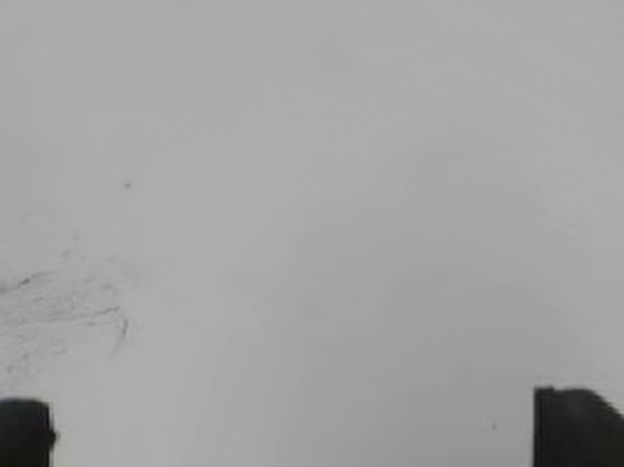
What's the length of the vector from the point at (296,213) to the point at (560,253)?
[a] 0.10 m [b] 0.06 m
[a]
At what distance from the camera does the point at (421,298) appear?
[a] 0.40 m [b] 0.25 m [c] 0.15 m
[a]
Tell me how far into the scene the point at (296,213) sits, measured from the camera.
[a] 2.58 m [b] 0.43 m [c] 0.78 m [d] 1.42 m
[b]
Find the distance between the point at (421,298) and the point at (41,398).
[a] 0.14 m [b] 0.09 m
[a]
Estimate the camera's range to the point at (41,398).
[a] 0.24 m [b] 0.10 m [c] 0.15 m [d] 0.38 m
[d]
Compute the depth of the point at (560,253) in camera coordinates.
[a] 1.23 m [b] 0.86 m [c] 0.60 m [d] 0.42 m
[d]
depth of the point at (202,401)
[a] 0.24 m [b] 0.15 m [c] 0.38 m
[c]
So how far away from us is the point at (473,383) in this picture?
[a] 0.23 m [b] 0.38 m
[b]
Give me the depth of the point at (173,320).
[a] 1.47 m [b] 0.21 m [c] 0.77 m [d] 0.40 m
[d]
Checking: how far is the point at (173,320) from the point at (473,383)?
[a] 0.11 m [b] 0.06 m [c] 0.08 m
[a]
